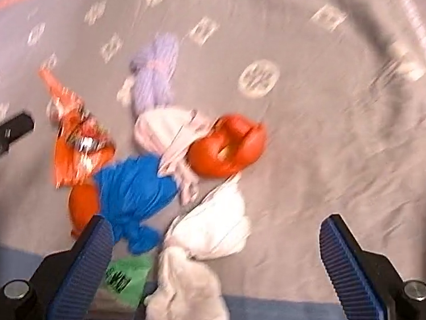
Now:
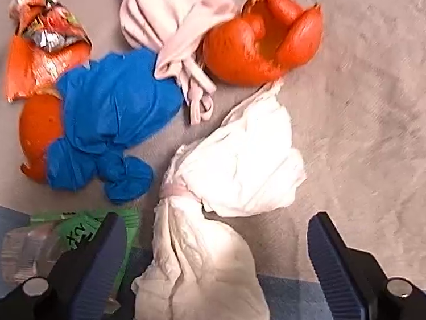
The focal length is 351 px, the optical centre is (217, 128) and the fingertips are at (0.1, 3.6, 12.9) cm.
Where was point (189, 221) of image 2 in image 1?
[179, 262]
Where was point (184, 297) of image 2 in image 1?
[176, 307]
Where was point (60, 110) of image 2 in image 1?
[97, 196]
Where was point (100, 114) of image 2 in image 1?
[125, 199]
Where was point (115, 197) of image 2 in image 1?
[135, 250]
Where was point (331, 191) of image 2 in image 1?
[269, 242]
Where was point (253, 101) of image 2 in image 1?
[220, 187]
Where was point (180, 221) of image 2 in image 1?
[173, 262]
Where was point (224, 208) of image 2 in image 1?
[200, 254]
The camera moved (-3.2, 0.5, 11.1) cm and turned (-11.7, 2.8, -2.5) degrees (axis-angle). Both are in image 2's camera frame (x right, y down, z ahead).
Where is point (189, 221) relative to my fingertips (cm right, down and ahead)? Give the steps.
Match in image 1: (179, 262)
Lens distortion: too large to triangulate
Estimated depth ≈ 15.0 cm
Right of the camera = (x - centre x) · depth / focal length = (189 - 217) · 15.0 / 351 = -1.2 cm
Down from the camera = (y - centre y) · depth / focal length = (221 - 128) · 15.0 / 351 = 4.0 cm
From the fingertips = (right, down, depth) - fingertips = (-1.2, 4.0, 15.0) - (0.1, 3.6, 12.9) = (-1.3, 0.4, 2.1) cm
Between the fingers? no
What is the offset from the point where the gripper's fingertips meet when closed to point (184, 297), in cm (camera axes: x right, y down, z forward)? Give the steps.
Match in image 1: (176, 307)
Lens distortion: too large to triangulate
Estimated depth ≈ 13.8 cm
Right of the camera ≈ -1.4 cm
Down from the camera ≈ 7.3 cm
From the fingertips = (right, down, depth) - fingertips = (-1.4, 7.3, 13.8) - (0.1, 3.6, 12.9) = (-1.5, 3.7, 0.9) cm
Between the fingers? no
